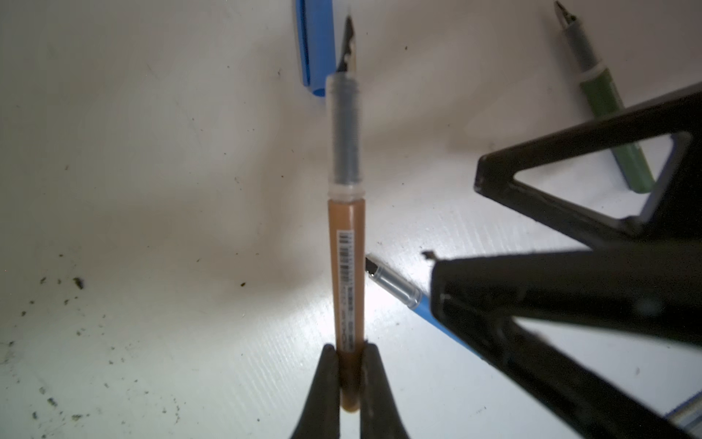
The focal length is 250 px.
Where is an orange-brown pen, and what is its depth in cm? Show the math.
Location: (347, 203)
Endpoints: (328, 214), (364, 213)
Size in the image = √((364 − 328)² + (214 − 213)²) = 36 px
True size ≈ 1.1 cm
Distance from the camera = focal length × true size ÷ size in the image = 250 × 1.1 ÷ 36 = 7.6 cm
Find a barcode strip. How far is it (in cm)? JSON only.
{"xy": [344, 235], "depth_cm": 7.3}
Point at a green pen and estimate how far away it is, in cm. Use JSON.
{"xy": [598, 87], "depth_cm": 13.9}
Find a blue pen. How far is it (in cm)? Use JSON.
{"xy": [381, 275], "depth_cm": 13.8}
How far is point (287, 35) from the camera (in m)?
0.121
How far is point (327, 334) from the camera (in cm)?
14.3
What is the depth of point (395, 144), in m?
0.134
